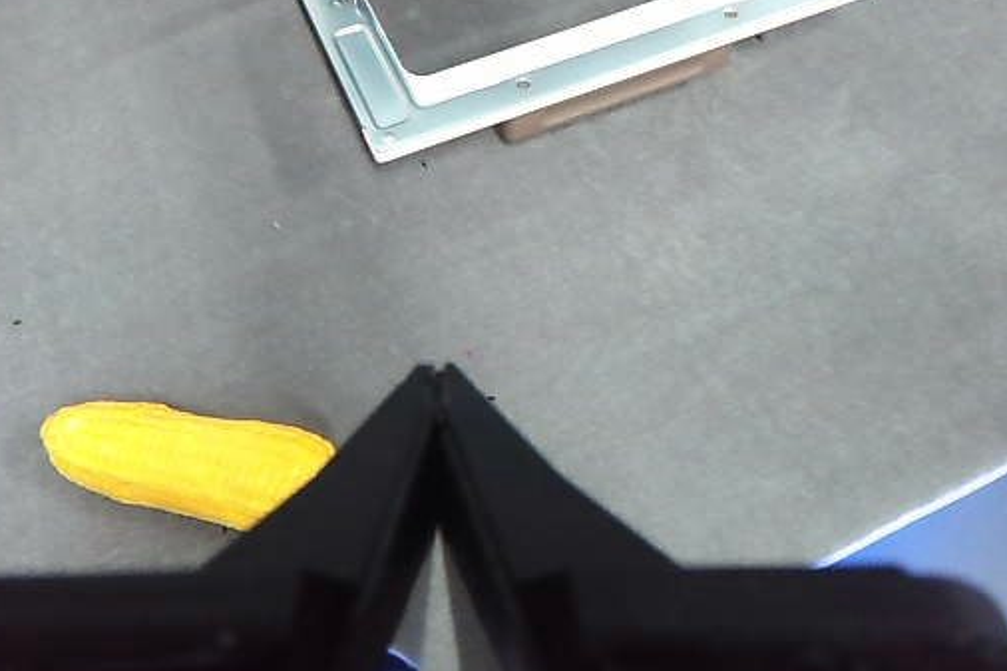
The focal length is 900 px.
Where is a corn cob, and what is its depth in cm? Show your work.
Location: (184, 460)
Opposite edges: (175, 513), (192, 413)
Span in the image = sqrt((192 - 175)**2 + (513 - 413)**2) = 101 px
True span ~ 4.1 cm
Depth = focal length * true span / span in the image = 900 * 4.1 / 101 = 36.5 cm
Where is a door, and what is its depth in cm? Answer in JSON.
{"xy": [580, 2], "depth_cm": 54.6}
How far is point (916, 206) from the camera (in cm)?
47.4
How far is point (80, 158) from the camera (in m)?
0.495
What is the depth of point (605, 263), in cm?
45.9
